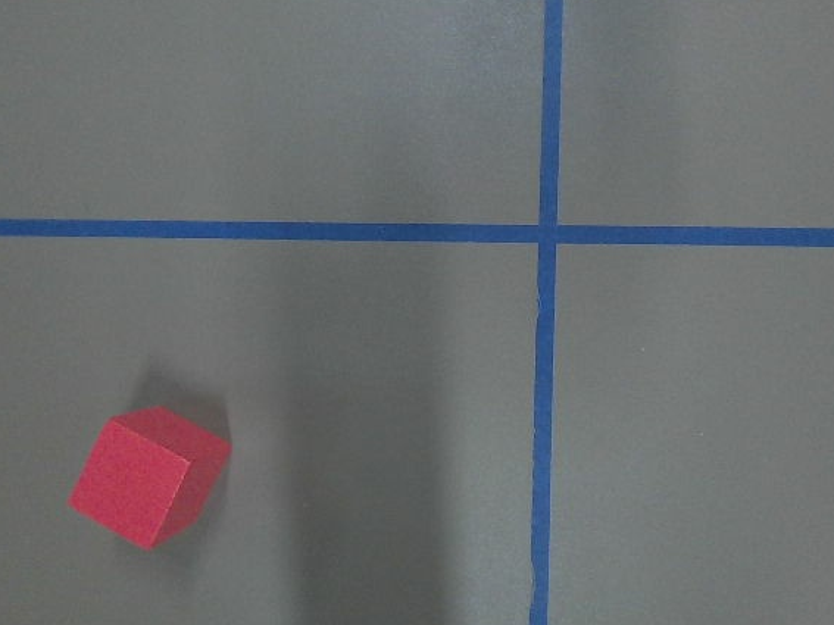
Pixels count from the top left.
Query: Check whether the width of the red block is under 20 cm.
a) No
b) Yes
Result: b
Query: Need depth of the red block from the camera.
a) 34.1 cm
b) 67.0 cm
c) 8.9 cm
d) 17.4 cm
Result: a
